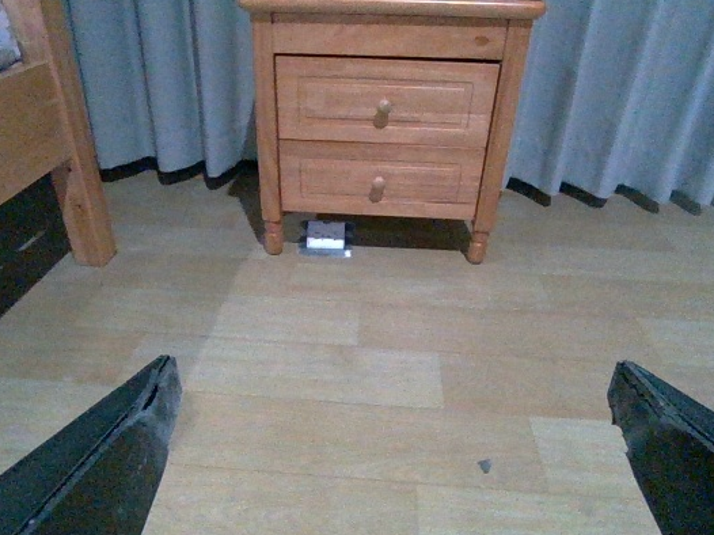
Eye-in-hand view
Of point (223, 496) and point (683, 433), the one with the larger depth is point (223, 496).
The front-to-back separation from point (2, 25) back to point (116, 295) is 0.246 meters.
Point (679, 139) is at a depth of 1.204 meters.
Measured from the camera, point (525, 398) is 0.811 meters away.
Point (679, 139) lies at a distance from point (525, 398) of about 0.773 meters.
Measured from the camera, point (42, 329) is 0.906 meters away.
